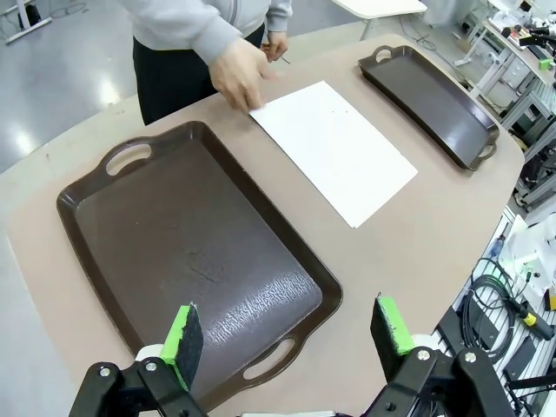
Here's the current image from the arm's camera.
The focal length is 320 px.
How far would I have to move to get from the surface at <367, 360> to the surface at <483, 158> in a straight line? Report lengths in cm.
55.4 cm
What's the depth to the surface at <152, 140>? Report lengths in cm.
49.0 cm
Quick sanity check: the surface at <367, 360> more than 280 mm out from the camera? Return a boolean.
True
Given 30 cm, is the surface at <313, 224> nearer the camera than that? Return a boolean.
False
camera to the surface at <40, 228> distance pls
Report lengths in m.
0.407 m
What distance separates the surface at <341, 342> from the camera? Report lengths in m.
0.422 m
